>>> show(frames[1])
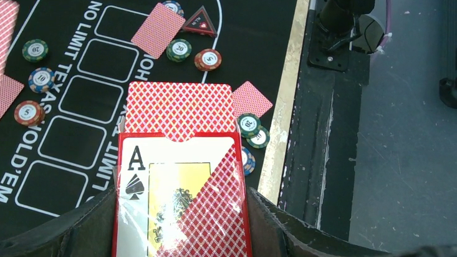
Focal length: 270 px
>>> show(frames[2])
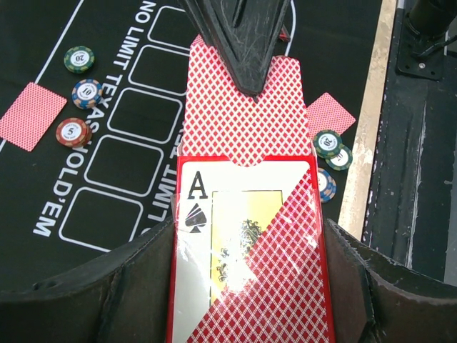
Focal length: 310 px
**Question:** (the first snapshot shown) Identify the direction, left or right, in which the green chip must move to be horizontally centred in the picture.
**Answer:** Right.

